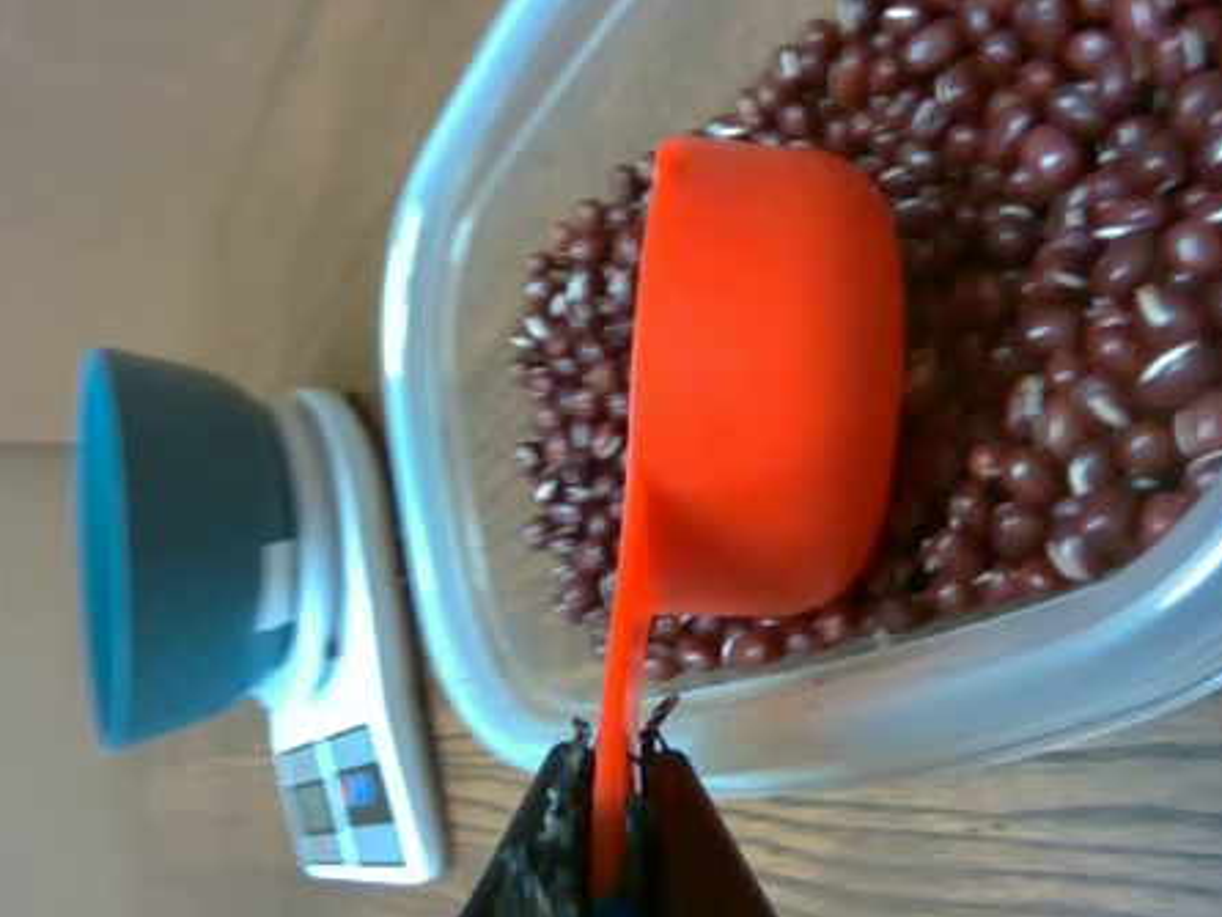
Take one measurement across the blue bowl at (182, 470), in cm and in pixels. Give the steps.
True size ≈ 13.9 cm
Opposite edges: (174, 364), (197, 720)
Apparent size = √((197 - 174)² + (720 - 364)²) = 357 px
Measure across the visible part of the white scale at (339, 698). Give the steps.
True size ≈ 20.6 cm
Opposite edges: (288, 396), (369, 880)
Apparent size = √((369 - 288)² + (880 - 396)²) = 491 px
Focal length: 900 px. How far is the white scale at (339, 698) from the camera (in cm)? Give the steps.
Distance from the camera = focal length · true size / apparent size = 900 · 20.6 / 491 = 37.8 cm
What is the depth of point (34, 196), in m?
0.582
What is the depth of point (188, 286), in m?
0.735
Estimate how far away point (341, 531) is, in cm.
35.6
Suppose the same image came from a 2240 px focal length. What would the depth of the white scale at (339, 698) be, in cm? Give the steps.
Distance from the camera = focal length · true size / apparent size = 2240 · 20.6 / 491 = 94.0 cm
